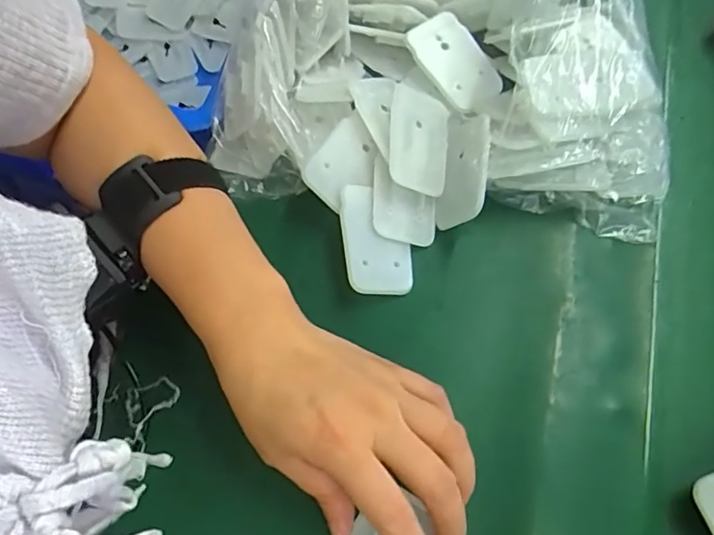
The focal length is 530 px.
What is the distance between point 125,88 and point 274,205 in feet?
0.36

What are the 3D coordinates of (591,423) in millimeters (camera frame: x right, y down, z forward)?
(123, 82, 283)

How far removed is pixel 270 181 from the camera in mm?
354

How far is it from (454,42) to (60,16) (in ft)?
0.75

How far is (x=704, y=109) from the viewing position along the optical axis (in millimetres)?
387

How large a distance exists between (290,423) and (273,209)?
161 mm

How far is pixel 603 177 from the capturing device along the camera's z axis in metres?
0.32

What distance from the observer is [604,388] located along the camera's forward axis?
0.29 m

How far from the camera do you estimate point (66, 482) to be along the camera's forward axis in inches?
6.31

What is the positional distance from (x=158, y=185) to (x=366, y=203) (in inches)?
4.73

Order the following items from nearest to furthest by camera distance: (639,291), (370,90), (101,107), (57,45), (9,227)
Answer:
(9,227) → (57,45) → (101,107) → (639,291) → (370,90)

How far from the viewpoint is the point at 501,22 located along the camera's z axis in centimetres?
36.1

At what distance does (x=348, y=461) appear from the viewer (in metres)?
0.23

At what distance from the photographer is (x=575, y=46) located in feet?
1.04

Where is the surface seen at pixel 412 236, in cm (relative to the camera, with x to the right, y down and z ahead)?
(3.4, -1.9, 32.8)

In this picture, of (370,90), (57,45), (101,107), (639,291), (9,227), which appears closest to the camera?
(9,227)

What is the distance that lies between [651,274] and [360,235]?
17.1 cm

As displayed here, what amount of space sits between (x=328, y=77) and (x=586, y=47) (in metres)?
0.16

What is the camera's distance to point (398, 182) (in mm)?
328

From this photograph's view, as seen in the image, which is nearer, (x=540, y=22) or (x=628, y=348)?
(x=628, y=348)

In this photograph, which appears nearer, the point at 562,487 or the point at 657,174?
the point at 562,487

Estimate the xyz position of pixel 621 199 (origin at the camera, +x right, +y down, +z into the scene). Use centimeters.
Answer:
(15.7, -4.0, 31.9)
